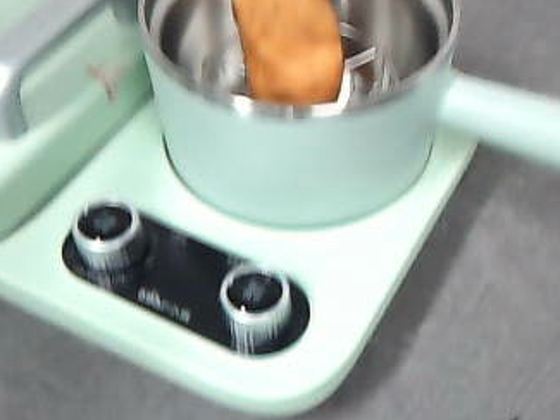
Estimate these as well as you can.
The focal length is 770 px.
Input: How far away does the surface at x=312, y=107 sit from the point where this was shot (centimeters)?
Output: 34.5cm.
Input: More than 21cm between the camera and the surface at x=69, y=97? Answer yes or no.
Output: Yes
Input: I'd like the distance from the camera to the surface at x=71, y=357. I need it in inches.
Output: Close to 16.6in.
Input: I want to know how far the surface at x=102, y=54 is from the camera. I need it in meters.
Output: 0.443m.
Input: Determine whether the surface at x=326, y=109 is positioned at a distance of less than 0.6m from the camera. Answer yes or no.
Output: Yes
